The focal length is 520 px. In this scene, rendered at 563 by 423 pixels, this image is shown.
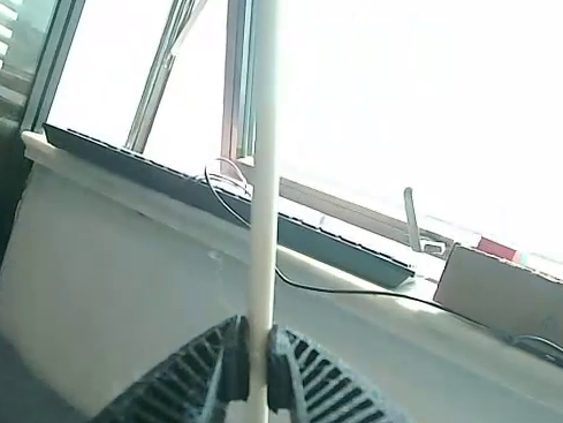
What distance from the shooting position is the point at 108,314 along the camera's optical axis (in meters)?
0.59

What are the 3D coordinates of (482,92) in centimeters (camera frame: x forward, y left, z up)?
(74.6, -28.8, 16.9)

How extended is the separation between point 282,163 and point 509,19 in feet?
1.38

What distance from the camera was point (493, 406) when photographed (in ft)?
1.28

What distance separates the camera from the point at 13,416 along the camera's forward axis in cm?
53.6

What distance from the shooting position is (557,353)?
356 mm

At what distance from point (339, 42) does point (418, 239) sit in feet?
1.13

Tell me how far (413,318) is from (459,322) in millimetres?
34

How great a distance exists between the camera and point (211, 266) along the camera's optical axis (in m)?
0.53

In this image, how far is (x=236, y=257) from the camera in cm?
48.6

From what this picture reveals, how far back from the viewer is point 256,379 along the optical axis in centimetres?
12.5

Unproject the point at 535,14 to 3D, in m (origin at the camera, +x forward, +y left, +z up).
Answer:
(0.708, -0.343, 0.265)

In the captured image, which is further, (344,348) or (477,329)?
(344,348)

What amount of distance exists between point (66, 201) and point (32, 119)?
0.361ft

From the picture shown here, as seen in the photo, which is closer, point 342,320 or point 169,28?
point 342,320

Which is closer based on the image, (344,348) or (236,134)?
(344,348)

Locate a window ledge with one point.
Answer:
(166, 201)

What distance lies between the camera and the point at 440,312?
0.40 m
